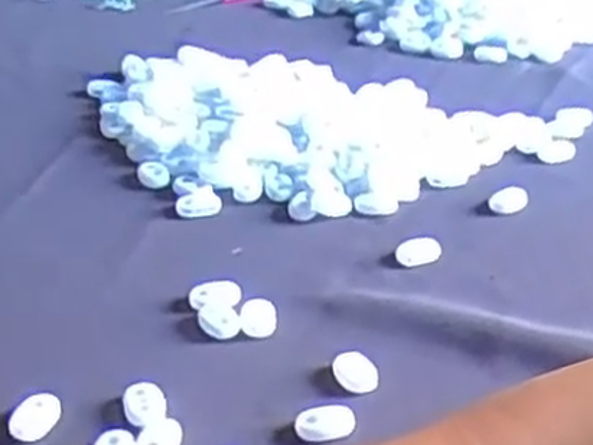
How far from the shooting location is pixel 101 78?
693 millimetres

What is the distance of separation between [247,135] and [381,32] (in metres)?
0.21

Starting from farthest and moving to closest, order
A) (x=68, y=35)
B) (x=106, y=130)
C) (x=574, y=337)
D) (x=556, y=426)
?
(x=68, y=35)
(x=106, y=130)
(x=574, y=337)
(x=556, y=426)

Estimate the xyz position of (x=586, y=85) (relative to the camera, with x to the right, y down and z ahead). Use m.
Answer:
(0.197, -0.093, 0.692)

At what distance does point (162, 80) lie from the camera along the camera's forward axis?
662 millimetres

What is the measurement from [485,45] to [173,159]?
275 mm

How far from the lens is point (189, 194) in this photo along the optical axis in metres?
0.56

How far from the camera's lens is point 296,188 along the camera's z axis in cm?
55.8

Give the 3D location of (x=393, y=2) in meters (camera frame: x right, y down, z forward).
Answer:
(0.074, -0.166, 0.789)

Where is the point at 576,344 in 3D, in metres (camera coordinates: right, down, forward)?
(0.124, 0.054, 0.447)

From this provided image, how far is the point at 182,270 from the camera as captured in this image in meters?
0.51

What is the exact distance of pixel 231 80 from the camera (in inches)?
26.21

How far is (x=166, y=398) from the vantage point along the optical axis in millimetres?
420

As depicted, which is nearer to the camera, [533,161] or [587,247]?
[587,247]

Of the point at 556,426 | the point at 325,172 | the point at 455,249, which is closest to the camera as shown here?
the point at 556,426

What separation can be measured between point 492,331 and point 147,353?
5.94 inches

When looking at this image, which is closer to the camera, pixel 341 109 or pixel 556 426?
pixel 556 426

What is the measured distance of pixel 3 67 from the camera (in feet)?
2.36

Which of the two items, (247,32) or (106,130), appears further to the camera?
(247,32)

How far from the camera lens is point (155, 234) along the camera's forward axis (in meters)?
0.54

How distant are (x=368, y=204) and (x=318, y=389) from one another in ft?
0.49

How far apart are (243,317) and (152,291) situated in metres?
0.06

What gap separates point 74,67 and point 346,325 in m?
0.34
